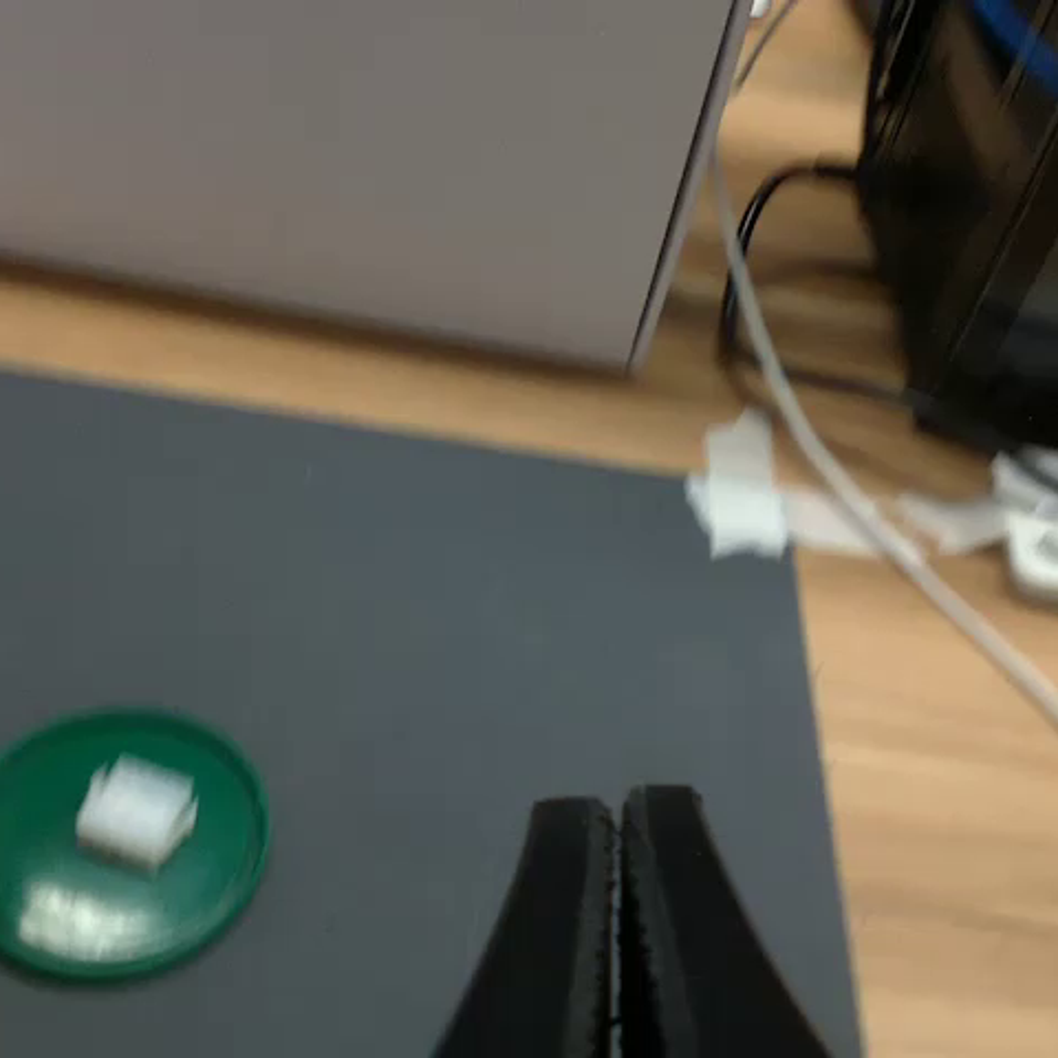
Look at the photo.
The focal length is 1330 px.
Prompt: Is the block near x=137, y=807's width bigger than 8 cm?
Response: Nope

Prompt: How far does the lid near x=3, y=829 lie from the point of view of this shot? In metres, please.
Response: About 0.381 m

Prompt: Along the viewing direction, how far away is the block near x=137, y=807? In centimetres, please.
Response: About 38.6 cm

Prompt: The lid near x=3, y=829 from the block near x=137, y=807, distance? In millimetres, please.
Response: About 37 mm

